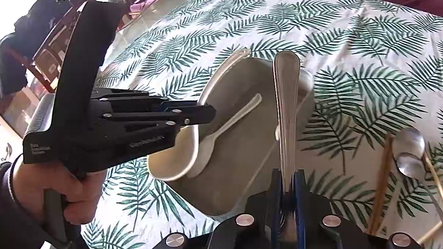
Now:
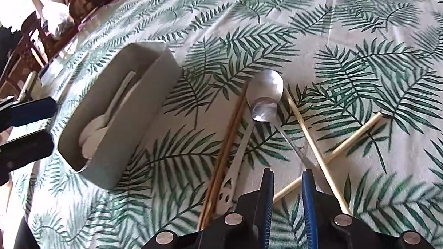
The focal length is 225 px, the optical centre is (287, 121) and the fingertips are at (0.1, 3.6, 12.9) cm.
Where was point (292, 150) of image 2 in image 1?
[430, 204]
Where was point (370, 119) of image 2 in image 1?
out of view
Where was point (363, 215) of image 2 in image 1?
out of view
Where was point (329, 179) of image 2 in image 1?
out of view
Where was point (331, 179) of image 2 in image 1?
out of view
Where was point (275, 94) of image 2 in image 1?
[418, 152]
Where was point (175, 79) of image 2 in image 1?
[310, 112]
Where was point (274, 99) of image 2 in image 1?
[418, 157]
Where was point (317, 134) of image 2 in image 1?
out of view
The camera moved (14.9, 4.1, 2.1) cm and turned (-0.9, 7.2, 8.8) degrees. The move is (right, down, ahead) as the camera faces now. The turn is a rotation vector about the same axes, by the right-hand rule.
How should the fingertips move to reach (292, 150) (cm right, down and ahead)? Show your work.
In image 1: (430, 204)
Lens distortion: too large to triangulate
Depth ≈ 21.5 cm
Right of the camera = (x − centre x) × depth / focal length = (292 − 287) × 21.5 / 225 = 0.5 cm
Down from the camera = (y − centre y) × depth / focal length = (150 − 121) × 21.5 / 225 = 2.8 cm
Offset = (right, down, depth) − fingertips = (0.5, 2.8, 21.5) − (0.1, 3.6, 12.9) = (0.4, -0.8, 8.6) cm
Between the fingers? no
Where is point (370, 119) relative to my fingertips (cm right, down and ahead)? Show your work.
In image 1: out of view, so can't triangulate
Depth ≈ 22.3 cm
Right of the camera ≈ 8.6 cm
Down from the camera ≈ -0.3 cm
Offset = (right, down, depth) − fingertips = (8.6, -0.3, 22.3) − (0.1, 3.6, 12.9) = (8.5, -3.9, 9.4) cm
Between the fingers? no
